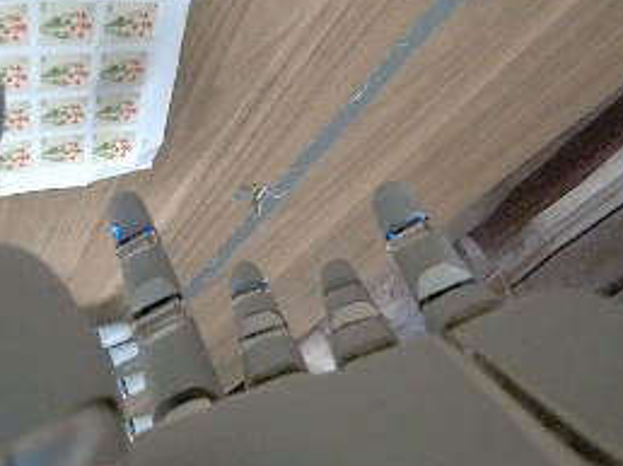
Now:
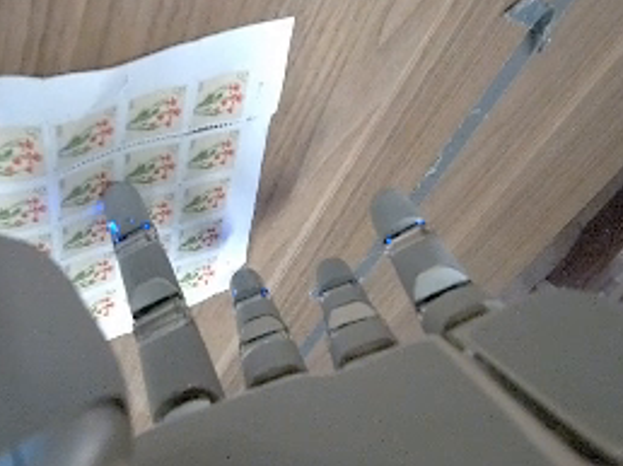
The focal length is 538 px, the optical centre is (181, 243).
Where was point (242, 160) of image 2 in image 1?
[160, 36]
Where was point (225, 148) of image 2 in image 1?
[143, 19]
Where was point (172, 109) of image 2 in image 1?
out of view
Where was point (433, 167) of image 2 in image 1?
[359, 93]
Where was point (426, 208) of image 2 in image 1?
[353, 136]
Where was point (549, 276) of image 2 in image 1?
[473, 231]
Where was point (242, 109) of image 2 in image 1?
out of view
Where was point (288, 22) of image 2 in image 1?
out of view
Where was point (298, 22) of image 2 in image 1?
out of view
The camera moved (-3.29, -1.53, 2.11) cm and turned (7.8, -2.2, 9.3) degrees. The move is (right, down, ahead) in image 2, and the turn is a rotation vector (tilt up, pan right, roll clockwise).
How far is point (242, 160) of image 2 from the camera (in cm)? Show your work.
Match in image 1: (160, 36)
Lens distortion: small, but non-square pixels can throw off triangulation
Estimated depth ≈ 20.6 cm
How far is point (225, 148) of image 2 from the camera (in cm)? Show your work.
Match in image 1: (143, 19)
Lens distortion: small, but non-square pixels can throw off triangulation
Estimated depth ≈ 19.7 cm
